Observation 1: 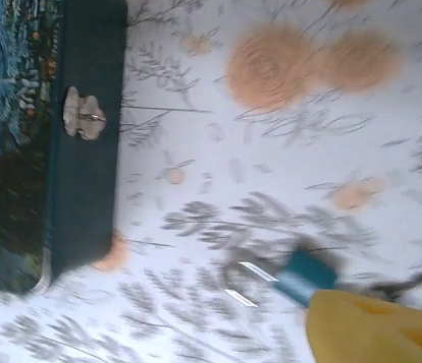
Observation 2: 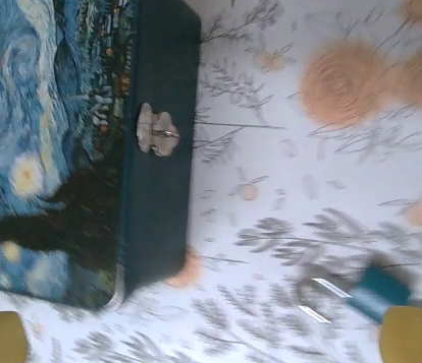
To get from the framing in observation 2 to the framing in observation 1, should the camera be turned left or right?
right
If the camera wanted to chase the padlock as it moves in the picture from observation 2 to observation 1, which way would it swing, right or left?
left
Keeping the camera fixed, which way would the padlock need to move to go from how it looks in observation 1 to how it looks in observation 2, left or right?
right
